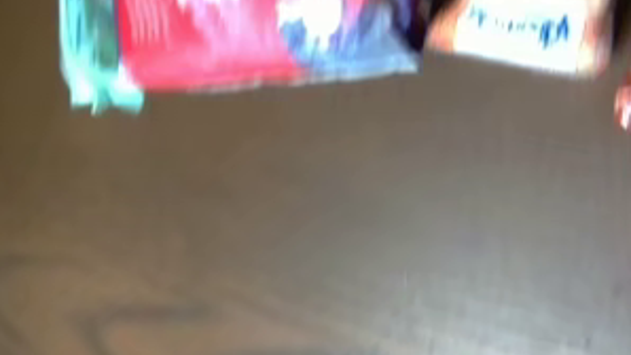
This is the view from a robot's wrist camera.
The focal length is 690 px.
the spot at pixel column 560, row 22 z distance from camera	21.4 centimetres.
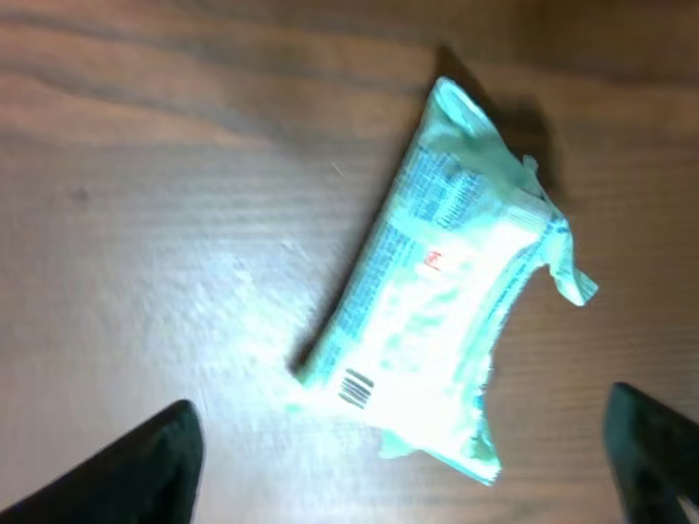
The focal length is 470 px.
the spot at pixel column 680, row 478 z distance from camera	6.7 centimetres.
